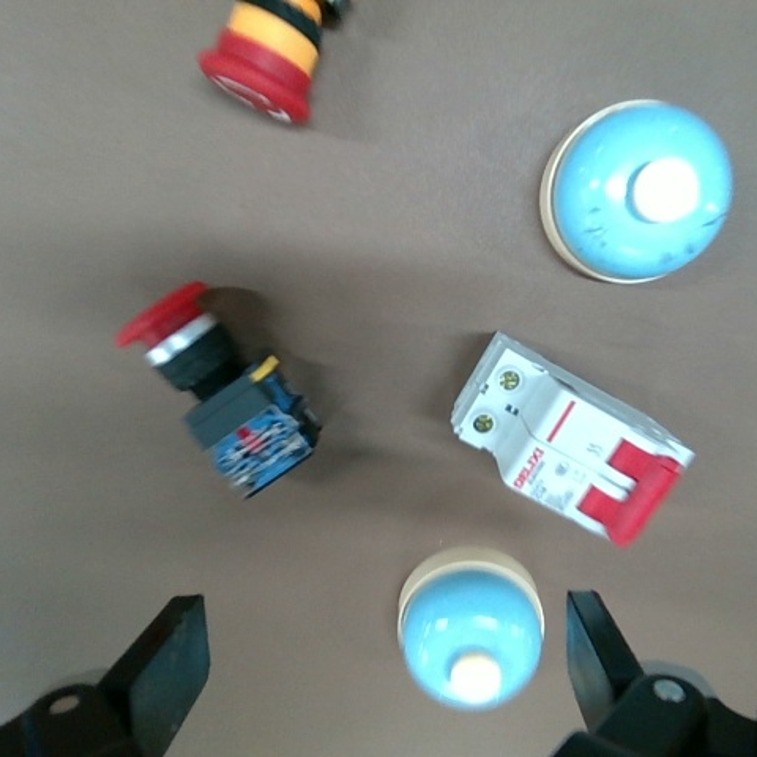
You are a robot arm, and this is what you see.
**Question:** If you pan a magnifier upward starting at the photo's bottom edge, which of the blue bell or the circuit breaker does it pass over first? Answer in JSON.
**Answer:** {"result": "the blue bell"}

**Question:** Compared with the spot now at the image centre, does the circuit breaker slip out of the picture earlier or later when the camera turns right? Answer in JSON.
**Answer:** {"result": "later"}

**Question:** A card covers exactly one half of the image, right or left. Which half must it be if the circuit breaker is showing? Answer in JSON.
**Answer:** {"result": "left"}

